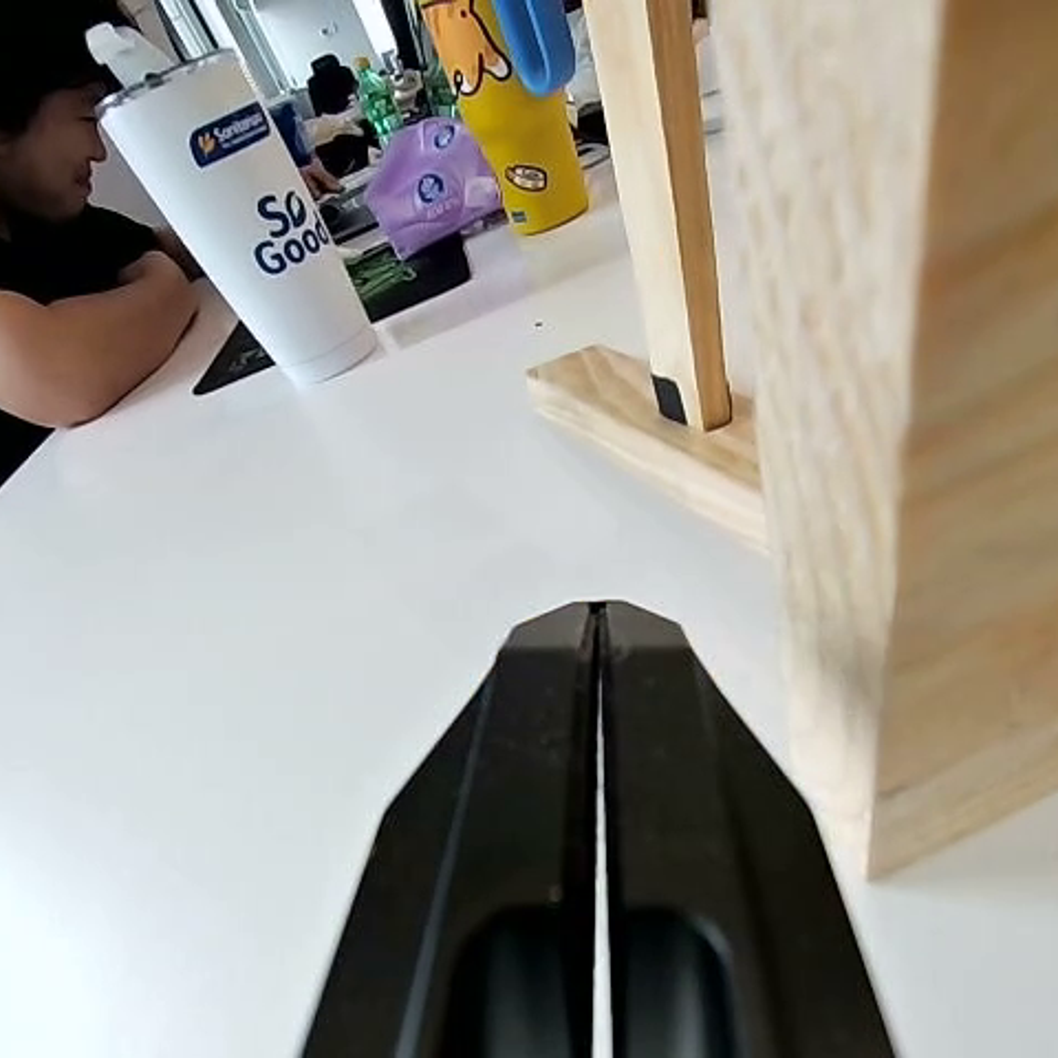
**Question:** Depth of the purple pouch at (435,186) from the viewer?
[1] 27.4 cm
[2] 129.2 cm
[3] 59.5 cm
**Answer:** [3]

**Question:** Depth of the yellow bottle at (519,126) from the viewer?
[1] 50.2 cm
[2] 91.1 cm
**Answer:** [1]

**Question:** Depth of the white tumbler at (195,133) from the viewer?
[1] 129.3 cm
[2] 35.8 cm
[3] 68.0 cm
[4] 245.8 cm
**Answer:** [2]

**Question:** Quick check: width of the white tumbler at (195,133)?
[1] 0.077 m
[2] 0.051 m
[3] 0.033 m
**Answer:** [1]

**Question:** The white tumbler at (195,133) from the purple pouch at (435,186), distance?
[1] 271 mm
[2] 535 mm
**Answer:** [1]

